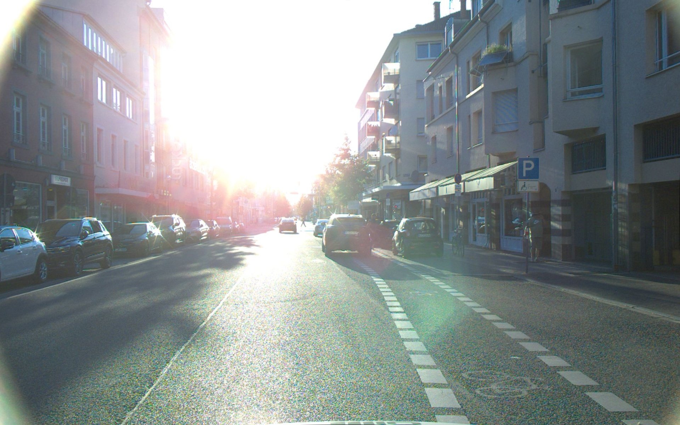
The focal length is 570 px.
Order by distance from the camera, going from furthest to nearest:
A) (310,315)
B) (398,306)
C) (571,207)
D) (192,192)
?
(192,192)
(571,207)
(398,306)
(310,315)

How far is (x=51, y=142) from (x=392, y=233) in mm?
16531

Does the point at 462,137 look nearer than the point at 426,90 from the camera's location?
Yes

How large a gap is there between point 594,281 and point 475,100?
1628 centimetres

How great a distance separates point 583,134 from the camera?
59.3 ft

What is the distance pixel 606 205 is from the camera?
769 inches

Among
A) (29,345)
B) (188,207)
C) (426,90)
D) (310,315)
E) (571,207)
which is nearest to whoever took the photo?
(29,345)

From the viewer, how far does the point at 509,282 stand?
46.5 ft

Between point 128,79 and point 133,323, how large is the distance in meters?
35.9

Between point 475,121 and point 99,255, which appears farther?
point 475,121

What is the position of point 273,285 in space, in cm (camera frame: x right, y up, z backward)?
(-166, -168, -1316)

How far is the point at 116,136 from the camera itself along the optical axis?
34.9m

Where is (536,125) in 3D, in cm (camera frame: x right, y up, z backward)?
(726, 304, -2181)

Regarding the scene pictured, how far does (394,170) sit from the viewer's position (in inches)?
2081

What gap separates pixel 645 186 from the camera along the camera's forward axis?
1559cm

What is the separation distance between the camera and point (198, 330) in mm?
7803

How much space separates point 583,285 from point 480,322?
5767 mm

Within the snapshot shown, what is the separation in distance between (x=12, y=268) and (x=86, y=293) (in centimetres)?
215

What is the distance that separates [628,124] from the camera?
15.6 metres

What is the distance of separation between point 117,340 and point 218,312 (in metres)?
2.29

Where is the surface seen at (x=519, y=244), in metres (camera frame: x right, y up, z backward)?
(7.33, -1.44, -24.13)

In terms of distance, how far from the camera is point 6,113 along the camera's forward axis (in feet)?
71.6

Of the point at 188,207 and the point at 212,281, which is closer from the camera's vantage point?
the point at 212,281
